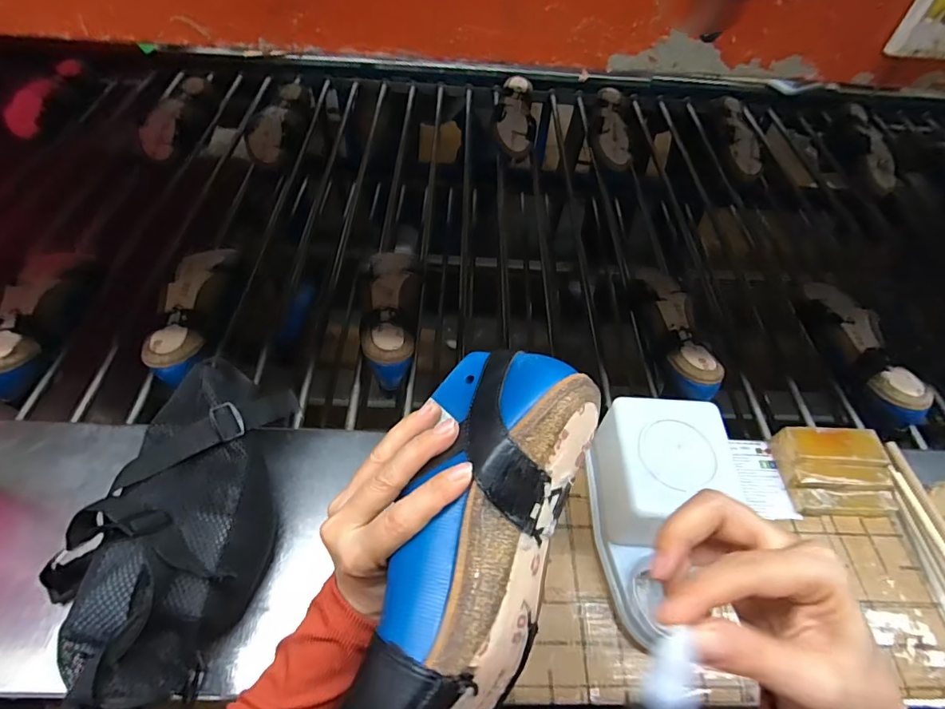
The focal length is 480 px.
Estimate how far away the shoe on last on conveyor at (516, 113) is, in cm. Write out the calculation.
Edge pixels: (514, 75), (514, 162)
Physical size ~ 18.1 cm
Size in pixels = 162 - 75 = 87 px
Distance from the camera = focal length * physical size / size in pixels = 480 * 18.1 / 87 = 99.9 cm
